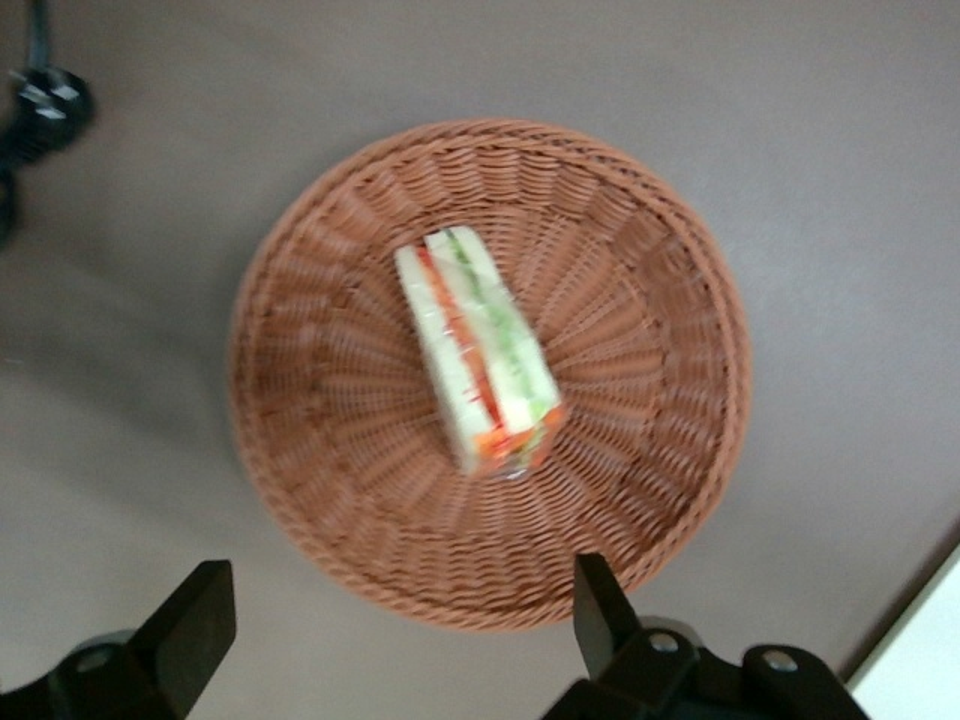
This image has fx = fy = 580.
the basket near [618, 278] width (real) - 11.3 in.
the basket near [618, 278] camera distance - 13.8 in.
